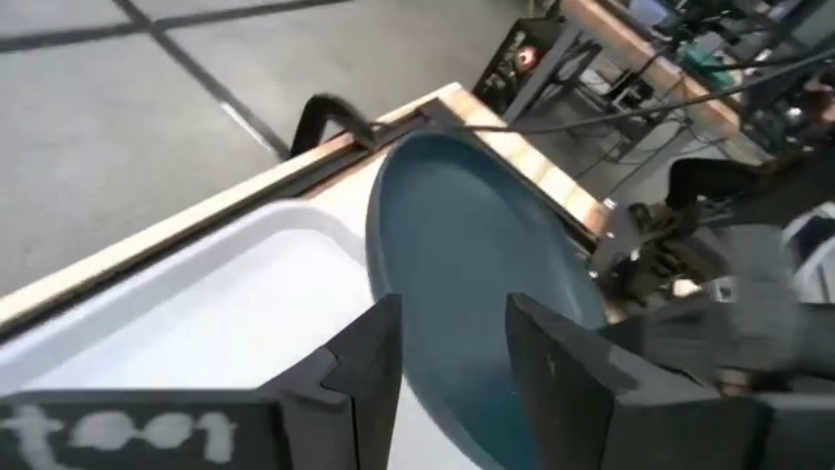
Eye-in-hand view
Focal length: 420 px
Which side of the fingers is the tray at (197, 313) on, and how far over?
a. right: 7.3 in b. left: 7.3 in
b.
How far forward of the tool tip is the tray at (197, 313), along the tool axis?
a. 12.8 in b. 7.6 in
b.
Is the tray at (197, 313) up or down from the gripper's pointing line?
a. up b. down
b.
